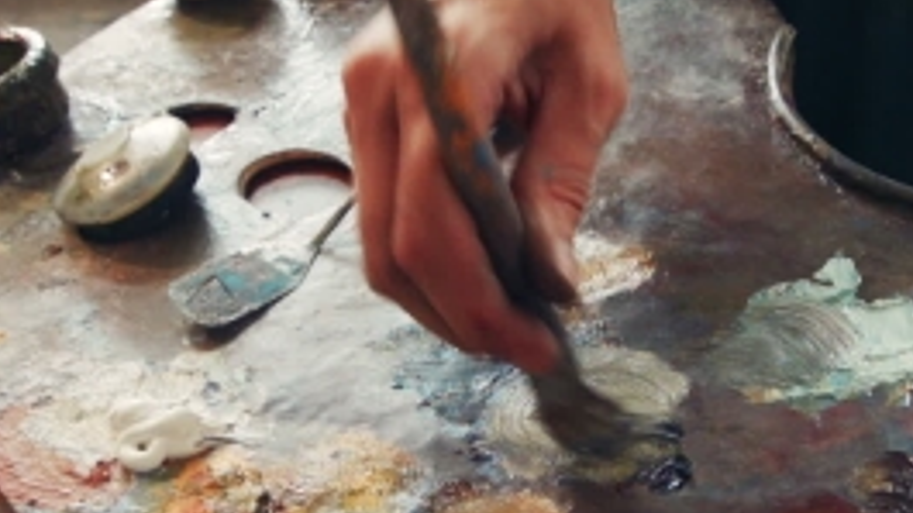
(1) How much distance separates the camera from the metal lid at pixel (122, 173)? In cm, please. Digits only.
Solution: 64.7
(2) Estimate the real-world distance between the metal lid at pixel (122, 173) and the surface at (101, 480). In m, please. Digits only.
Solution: 0.147
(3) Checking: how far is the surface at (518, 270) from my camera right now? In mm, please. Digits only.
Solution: 522
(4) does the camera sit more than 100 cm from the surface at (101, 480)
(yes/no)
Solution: No.
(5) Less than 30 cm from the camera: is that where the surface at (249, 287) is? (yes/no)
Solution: No.
